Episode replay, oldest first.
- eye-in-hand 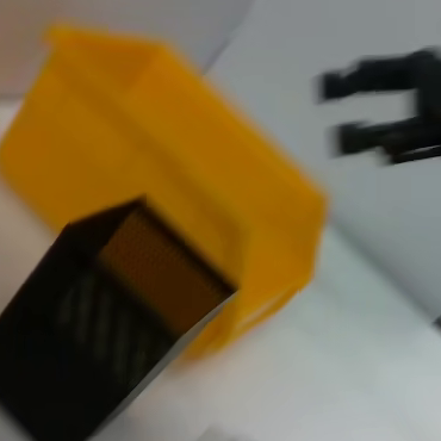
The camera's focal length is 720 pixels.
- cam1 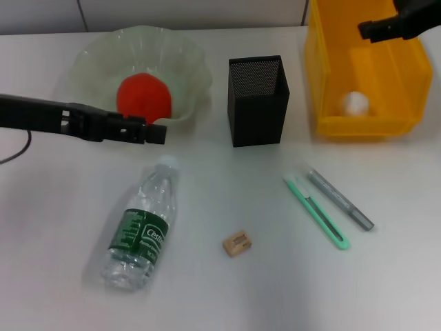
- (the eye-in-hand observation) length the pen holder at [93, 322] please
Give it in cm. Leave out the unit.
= 12.1
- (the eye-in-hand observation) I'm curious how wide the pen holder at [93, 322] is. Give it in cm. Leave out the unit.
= 7.3
